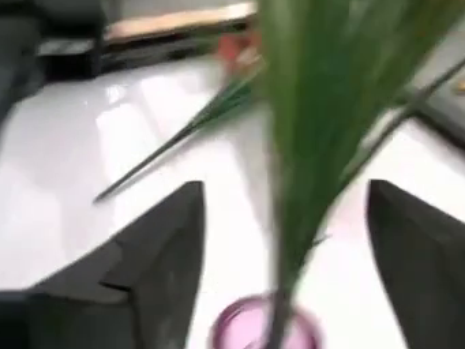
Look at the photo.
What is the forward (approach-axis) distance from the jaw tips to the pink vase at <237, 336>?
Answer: 0.018 meters
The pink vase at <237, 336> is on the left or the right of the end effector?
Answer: left
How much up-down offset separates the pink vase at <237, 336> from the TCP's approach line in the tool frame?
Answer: down: 0.063 meters
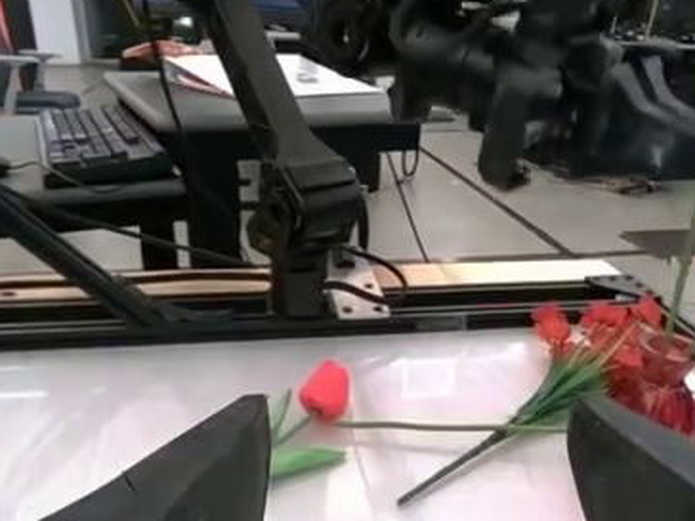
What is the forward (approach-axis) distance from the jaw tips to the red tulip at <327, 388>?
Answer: 0.318 meters
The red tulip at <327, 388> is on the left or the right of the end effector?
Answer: left
